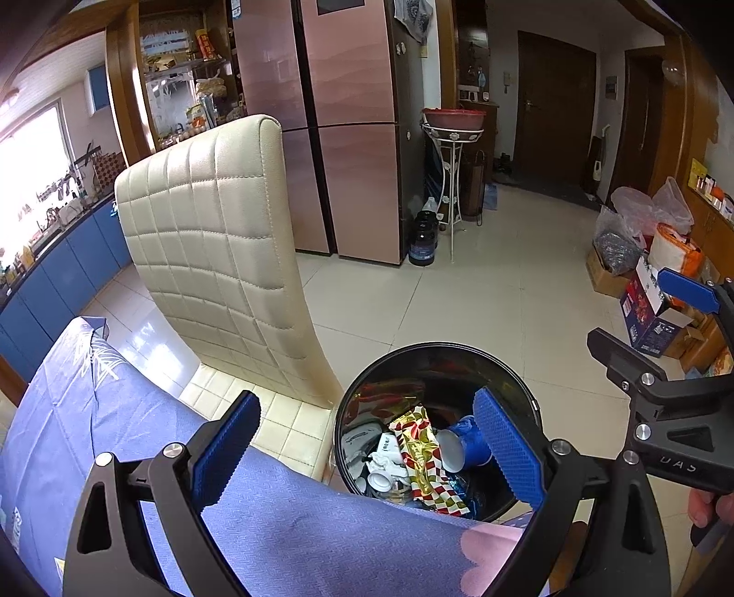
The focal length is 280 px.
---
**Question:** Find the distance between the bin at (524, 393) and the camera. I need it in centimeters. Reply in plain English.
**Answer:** Measured from the camera, the bin at (524, 393) is 27.1 cm away.

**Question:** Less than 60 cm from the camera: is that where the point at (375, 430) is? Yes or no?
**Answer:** yes

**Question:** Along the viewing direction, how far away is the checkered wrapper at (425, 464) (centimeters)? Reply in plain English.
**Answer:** In this image, the depth of the checkered wrapper at (425, 464) is roughly 35.4 cm.

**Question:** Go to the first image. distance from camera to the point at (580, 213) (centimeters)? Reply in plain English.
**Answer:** As far as I can tell, the point at (580, 213) is 212.9 cm from the camera.

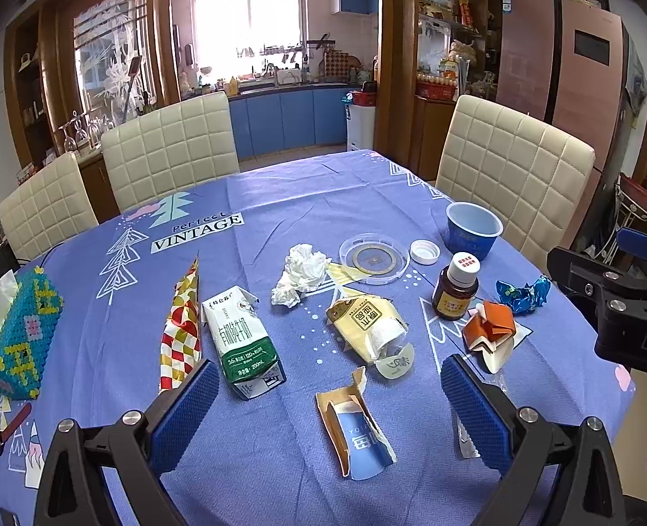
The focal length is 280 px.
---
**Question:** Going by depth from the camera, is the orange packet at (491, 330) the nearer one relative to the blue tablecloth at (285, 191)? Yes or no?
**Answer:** yes

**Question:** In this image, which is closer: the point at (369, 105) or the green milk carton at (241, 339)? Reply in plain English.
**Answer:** When the point at (369, 105) and the green milk carton at (241, 339) are compared by distance to the camera, the closer is the green milk carton at (241, 339).

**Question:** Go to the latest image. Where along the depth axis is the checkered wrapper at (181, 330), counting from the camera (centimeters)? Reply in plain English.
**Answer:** Measured from the camera, the checkered wrapper at (181, 330) is 23.6 cm away.

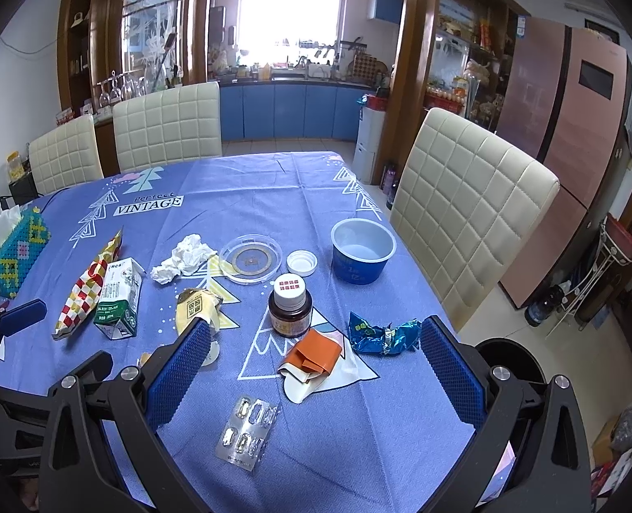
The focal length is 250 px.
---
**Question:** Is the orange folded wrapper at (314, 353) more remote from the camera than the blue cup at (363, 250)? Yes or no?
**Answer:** no

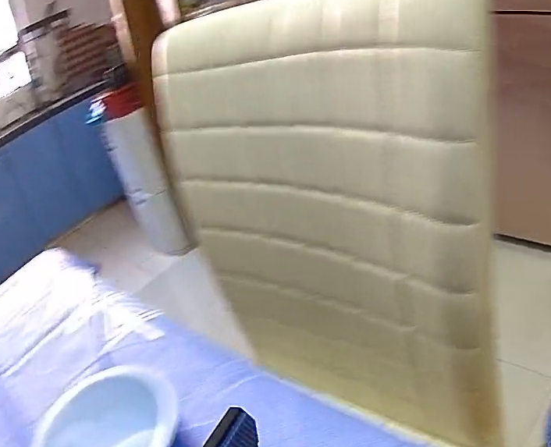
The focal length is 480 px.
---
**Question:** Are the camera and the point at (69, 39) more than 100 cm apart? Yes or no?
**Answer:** yes

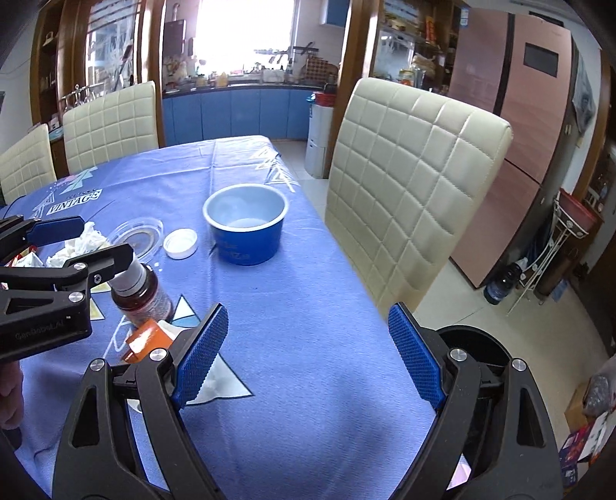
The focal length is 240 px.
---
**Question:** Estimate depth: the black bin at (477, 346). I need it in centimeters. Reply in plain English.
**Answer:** From the lens, the black bin at (477, 346) is about 26.9 cm away.

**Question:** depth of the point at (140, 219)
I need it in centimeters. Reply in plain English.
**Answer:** The range from the camera to the point at (140, 219) is 27.4 cm.

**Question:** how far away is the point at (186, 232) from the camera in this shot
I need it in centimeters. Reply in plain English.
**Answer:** The point at (186, 232) appears at a camera distance of 24.8 cm.

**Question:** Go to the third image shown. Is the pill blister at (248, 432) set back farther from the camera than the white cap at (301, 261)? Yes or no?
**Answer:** no

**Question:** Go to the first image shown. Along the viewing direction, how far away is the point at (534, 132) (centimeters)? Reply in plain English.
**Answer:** The point at (534, 132) has a depth from the camera of 254.1 cm.

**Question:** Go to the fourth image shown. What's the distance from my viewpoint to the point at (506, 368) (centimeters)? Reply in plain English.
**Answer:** Along the camera's viewing axis, the point at (506, 368) is 107.9 cm out.

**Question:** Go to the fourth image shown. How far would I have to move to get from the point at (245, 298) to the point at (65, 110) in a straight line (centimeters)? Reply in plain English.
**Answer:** The point at (245, 298) and the point at (65, 110) sit about 268.3 cm from each other.

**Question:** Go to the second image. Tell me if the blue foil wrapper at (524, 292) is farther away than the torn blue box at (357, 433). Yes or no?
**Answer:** yes

